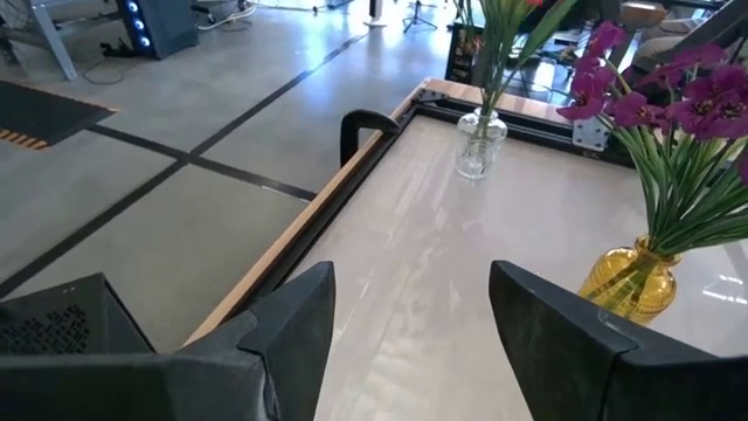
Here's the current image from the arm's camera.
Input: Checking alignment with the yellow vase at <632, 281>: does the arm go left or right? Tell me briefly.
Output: Hmm, right.
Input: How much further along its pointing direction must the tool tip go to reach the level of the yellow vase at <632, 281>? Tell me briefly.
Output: Still 8 in.
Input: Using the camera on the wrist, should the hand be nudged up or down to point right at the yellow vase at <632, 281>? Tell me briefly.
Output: The answer is down.
